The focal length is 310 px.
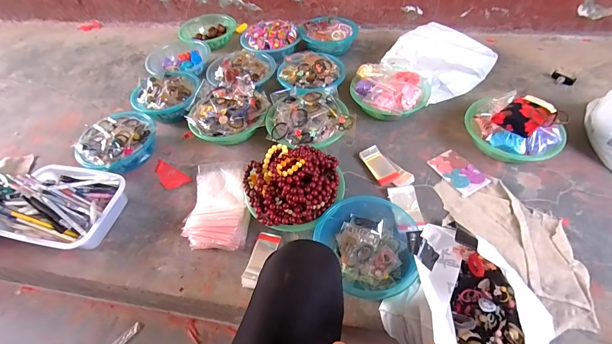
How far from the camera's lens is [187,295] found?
0.693m

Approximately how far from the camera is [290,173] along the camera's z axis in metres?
0.696

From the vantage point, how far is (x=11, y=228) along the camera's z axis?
72.3cm

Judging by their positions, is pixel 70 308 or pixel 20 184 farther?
pixel 70 308

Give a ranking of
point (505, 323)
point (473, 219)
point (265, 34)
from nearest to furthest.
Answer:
point (505, 323) < point (473, 219) < point (265, 34)

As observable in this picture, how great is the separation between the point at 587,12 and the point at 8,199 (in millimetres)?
1989

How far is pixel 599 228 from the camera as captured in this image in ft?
2.387

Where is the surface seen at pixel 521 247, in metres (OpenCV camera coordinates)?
(0.486, 0.171, 0.706)

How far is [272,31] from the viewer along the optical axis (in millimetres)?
1195

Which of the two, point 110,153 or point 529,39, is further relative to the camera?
point 529,39

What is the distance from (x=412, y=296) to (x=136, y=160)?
809 mm

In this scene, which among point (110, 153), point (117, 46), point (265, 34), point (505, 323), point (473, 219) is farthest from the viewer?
point (117, 46)

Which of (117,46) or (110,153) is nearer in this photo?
(110,153)

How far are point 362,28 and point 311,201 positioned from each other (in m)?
0.992

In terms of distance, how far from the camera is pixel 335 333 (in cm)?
49.6

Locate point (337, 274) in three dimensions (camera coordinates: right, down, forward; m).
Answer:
(0.051, 0.167, 0.510)

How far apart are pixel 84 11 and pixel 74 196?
1.243 meters

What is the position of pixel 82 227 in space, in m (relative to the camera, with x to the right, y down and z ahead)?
(-0.529, 0.131, 0.741)

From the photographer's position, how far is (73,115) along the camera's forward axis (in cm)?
108.7

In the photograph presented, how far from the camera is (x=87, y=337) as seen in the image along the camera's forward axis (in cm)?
84.5

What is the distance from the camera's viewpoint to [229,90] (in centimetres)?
97.2

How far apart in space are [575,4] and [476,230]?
1098mm

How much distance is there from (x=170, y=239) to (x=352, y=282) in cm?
45.2
